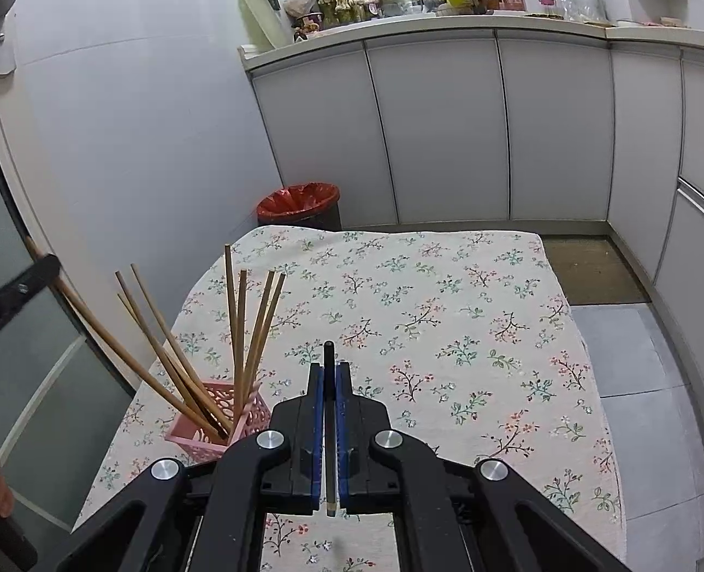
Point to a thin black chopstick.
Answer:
(328,357)

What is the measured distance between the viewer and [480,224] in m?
1.100

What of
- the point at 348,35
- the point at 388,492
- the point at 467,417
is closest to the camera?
the point at 388,492

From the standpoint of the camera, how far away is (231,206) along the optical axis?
89.4cm

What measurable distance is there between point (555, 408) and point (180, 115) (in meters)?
0.921

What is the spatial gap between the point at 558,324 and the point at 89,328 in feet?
2.073

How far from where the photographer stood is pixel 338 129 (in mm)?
1011

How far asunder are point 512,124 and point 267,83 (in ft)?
2.609

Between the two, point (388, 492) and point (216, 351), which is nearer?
point (388, 492)

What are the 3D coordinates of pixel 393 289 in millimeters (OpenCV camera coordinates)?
(64, 4, 514)

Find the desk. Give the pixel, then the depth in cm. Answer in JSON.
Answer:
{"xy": [468, 316], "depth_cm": 43.5}

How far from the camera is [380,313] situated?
478 millimetres

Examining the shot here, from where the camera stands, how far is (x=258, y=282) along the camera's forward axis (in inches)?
23.36

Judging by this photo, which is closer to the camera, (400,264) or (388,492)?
(388,492)

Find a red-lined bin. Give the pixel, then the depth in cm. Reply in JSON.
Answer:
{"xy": [299, 200], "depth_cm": 108.0}

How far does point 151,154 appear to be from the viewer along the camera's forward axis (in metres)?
0.598

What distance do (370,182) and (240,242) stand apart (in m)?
0.581

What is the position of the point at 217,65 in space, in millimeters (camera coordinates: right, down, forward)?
(-384, -654, 775)

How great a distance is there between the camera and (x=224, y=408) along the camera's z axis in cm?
31.7

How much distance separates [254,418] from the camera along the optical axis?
277 millimetres
